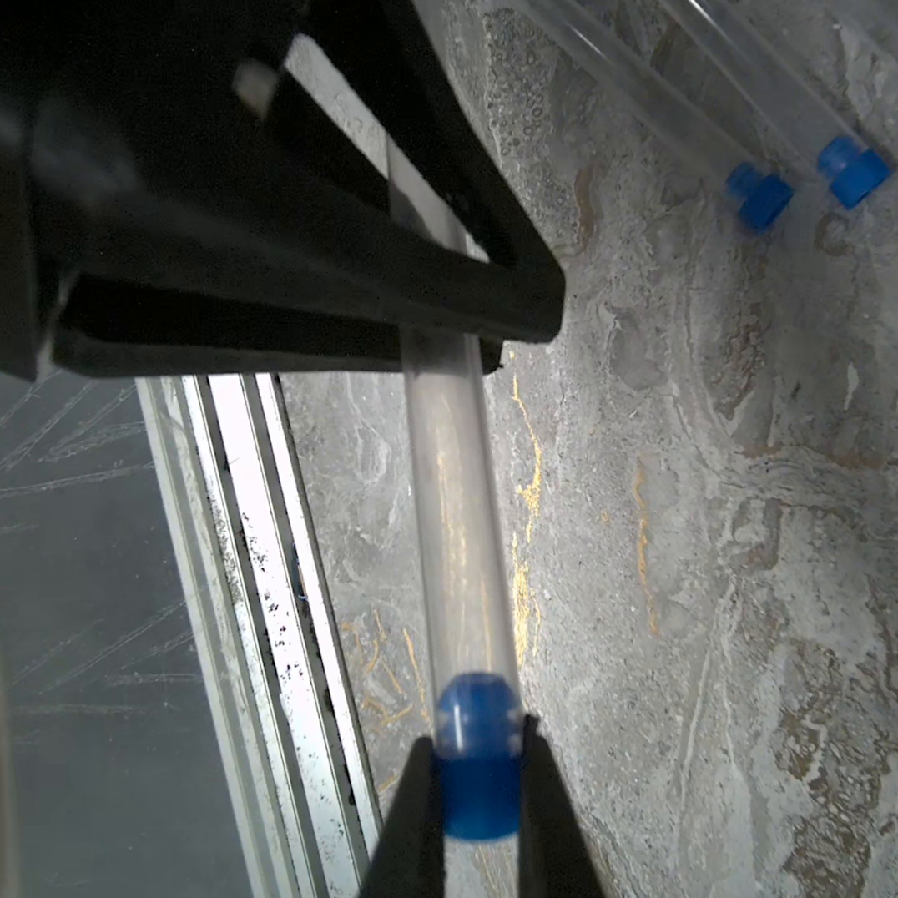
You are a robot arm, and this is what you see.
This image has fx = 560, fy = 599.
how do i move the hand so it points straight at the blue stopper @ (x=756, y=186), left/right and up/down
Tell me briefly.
Approximately 9.0 centimeters to the right and 7.8 centimeters up.
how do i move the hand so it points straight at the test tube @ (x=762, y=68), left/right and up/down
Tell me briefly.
Approximately 9.6 centimeters to the right and 11.4 centimeters up.
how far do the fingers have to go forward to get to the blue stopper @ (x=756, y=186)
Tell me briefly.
I'd say 15.3 centimeters.
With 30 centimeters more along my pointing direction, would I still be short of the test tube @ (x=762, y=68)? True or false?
false
